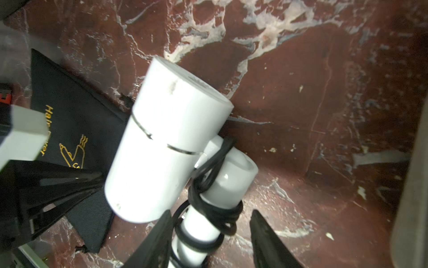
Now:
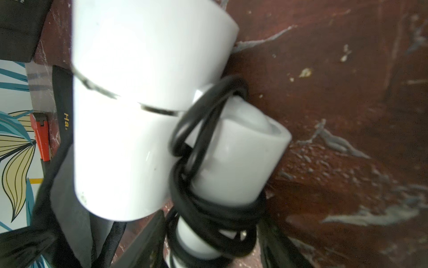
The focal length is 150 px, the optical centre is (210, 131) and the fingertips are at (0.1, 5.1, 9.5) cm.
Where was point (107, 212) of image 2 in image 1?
[132, 214]
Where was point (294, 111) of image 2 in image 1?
[263, 168]
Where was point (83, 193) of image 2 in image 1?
[119, 202]
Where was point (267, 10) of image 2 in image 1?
[259, 106]
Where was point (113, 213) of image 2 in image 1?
[136, 215]
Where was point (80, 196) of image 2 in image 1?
[114, 204]
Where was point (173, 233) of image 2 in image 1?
[179, 227]
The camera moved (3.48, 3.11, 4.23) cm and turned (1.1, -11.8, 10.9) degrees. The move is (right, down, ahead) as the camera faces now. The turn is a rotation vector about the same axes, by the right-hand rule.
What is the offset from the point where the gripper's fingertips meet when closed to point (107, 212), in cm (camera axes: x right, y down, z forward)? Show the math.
In image 1: (132, 214)
Lens distortion: small
Without the rotation = (132, 214) rotated by (-1.1, 11.8, -10.9) degrees = (183, 222)
Shift in x = 183 − 107 = 76 px
Pixels from centre = 183 − 210 = -27 px
Depth = (focal length × move right − pixels from centre × move ahead) / shift = (150 × 3.48 − (-27) × 4.23) / 76 = (522 − (-114.21)) / 76 = 636.21 / 76 = 8.4 cm
Right of the camera ≈ -5.7 cm
Down from the camera ≈ 4.2 cm
From the fingertips = (right, down, depth) − fingertips = (-5.7, 4.2, 8.4) − (0.1, 5.1, 9.5) = (-5.8, -0.9, -1.1) cm
Between the fingers? no
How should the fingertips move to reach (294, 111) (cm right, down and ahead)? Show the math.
In image 1: (263, 168)
Lens distortion: small, but non-square pixels can throw off triangulation
Estimated depth ≈ 7.9 cm
Right of the camera = (x − centre x) × depth / focal length = (294 − 210) × 7.9 / 150 = 4.4 cm
Down from the camera = (y − centre y) × depth / focal length = (111 − 131) × 7.9 / 150 = -1.1 cm
From the fingertips = (right, down, depth) − fingertips = (4.4, -1.1, 7.9) − (0.1, 5.1, 9.5) = (4.3, -6.2, -1.6) cm
Between the fingers? no
